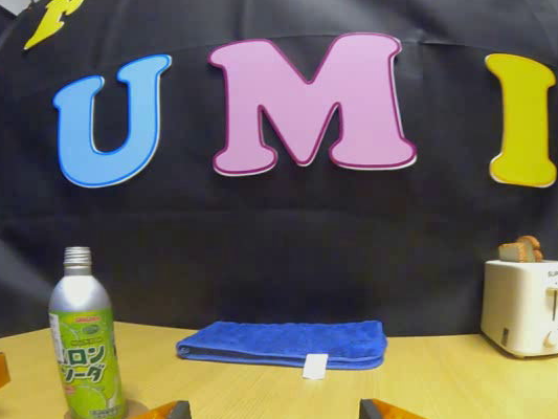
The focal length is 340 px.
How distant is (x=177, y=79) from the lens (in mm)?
691

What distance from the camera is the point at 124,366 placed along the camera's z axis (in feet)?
1.453

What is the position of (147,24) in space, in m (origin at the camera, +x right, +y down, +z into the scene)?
(-0.330, -0.567, 0.701)

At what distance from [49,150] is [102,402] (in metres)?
0.799

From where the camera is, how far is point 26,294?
0.773 m

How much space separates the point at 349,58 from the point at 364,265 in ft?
1.580

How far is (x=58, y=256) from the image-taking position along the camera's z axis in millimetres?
771

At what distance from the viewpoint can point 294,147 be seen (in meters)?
0.651

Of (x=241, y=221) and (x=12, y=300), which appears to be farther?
(x=12, y=300)

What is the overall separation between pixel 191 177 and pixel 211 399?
0.503 m

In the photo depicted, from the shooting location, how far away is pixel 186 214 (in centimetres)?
70.3

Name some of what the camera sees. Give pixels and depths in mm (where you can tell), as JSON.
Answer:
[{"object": "round cork coaster", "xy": [132, 412]}, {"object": "table", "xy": [544, 413]}, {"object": "folded blue towel", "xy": [283, 342], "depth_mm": 550}, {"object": "white toaster", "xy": [531, 306], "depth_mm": 388}]

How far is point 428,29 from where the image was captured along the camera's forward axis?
1.860ft

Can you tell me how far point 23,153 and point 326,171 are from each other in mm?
861

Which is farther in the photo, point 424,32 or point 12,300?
point 12,300

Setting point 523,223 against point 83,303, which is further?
point 523,223

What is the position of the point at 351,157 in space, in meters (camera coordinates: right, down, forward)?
(0.137, -0.116, 0.627)

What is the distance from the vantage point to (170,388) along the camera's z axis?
36.9 cm
